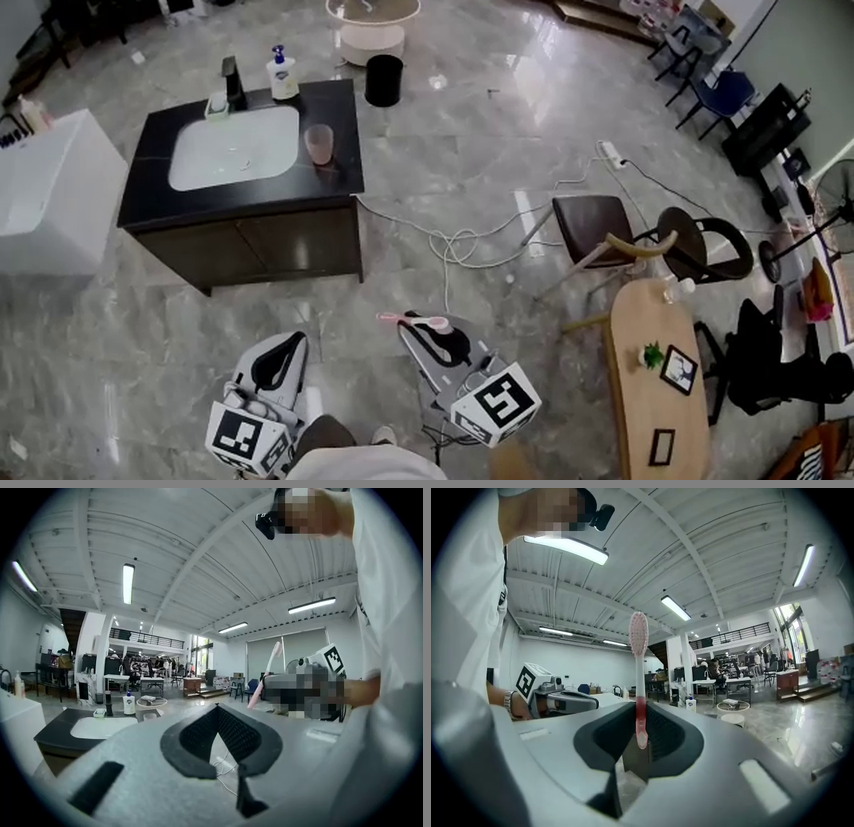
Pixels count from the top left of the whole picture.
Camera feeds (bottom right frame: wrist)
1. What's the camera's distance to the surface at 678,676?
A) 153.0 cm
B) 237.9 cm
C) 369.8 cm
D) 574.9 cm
C
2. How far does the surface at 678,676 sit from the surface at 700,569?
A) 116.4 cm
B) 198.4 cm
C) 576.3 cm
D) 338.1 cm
D
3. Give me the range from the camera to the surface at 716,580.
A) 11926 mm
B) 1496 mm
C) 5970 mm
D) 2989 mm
B
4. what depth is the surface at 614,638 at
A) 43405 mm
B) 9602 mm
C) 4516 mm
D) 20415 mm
C
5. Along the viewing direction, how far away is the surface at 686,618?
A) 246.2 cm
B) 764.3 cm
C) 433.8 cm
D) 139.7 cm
A
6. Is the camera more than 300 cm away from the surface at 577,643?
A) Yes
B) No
A
